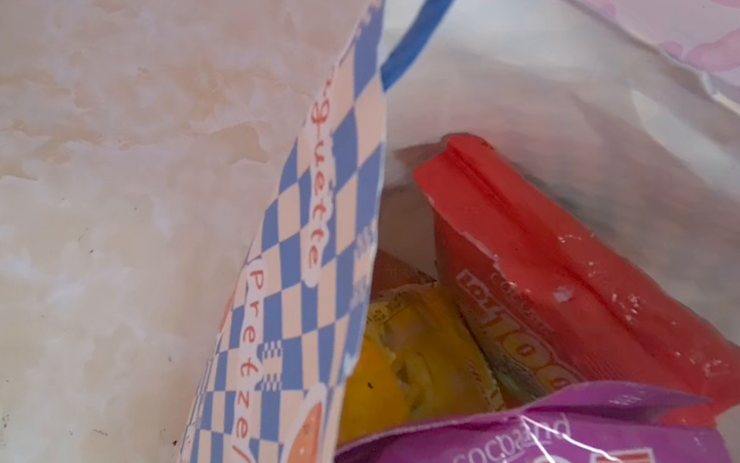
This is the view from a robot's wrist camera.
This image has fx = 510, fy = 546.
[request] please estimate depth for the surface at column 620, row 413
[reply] 6.3 inches.
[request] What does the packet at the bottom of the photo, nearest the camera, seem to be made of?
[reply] It seems to be made of thin, shiny plastic wrapping.
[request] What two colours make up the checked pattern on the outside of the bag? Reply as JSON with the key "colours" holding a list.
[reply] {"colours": ["blue", "cream"]}
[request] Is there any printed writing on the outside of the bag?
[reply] Yes, there is.
